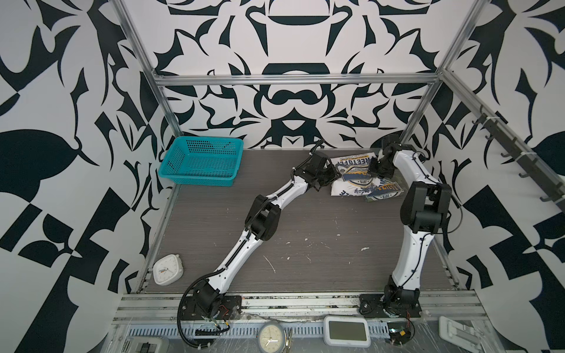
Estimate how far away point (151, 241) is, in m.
0.953
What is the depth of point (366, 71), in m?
0.947
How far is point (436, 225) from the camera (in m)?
0.586
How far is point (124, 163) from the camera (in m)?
0.798
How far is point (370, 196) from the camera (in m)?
0.993
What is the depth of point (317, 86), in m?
1.005
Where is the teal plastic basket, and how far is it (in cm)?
(204, 161), 118.4 cm
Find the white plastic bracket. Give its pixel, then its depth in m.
(446, 326), 0.703 m
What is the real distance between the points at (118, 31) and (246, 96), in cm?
50.6
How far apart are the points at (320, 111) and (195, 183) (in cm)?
73.3
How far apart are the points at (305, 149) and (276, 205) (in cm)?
63.9
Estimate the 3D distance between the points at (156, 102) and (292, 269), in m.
0.932
